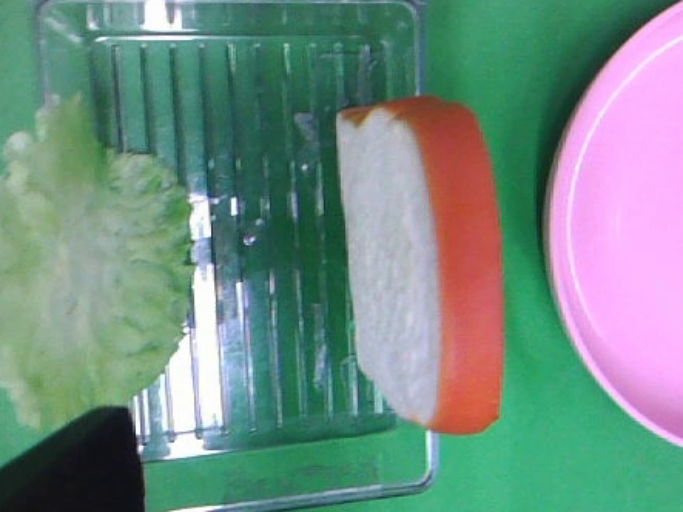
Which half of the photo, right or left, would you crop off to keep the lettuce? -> Right.
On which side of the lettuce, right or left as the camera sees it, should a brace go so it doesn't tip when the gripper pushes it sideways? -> Left.
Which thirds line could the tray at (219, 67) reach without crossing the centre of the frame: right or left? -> Left.
